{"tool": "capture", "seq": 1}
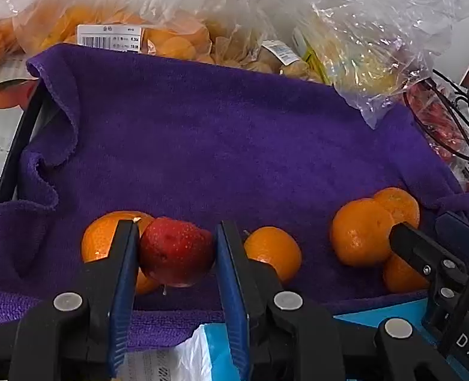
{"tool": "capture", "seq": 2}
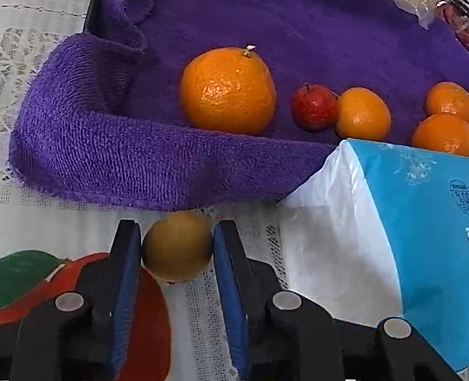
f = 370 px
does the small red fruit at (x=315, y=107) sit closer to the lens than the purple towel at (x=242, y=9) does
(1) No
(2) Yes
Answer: (2)
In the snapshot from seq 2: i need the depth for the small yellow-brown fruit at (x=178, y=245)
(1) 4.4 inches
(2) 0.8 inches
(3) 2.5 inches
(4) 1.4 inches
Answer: (1)
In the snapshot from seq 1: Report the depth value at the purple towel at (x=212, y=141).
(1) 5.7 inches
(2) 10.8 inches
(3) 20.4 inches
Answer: (2)
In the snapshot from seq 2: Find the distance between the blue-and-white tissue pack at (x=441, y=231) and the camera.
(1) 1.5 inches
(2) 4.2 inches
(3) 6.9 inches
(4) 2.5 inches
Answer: (2)
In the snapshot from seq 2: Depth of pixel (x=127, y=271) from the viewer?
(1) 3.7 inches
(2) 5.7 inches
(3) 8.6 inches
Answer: (1)
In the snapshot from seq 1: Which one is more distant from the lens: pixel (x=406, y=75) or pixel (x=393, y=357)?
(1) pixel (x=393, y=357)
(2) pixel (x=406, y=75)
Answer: (2)
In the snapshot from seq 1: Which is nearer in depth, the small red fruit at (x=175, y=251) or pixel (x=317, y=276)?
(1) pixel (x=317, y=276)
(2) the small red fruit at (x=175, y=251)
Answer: (2)
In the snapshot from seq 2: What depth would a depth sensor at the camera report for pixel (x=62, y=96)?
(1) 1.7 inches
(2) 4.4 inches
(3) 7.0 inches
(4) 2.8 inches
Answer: (2)
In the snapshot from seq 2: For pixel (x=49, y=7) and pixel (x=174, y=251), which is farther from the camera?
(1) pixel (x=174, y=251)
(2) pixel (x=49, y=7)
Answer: (2)
